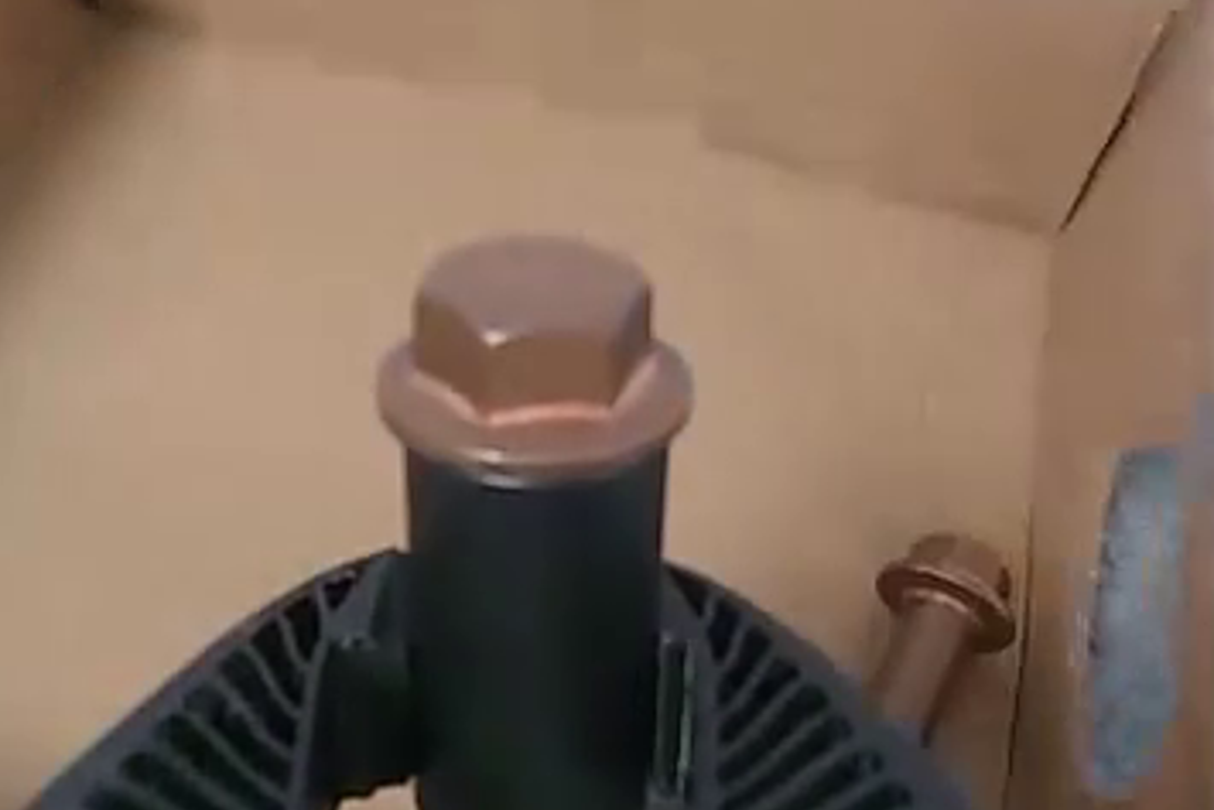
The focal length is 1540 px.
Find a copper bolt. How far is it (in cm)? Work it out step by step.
Location: (948, 592)
Edge pixels: (879, 579), (968, 659)
Span in pixels = sqrt((968 - 879)**2 + (659 - 579)**2) = 120 px
Physical span ~ 1.7 cm
Depth = focal length * physical span / span in pixels = 1540 * 1.7 / 120 = 21.8 cm
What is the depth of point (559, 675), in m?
0.11
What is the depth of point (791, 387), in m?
0.27
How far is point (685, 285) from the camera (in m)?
0.28
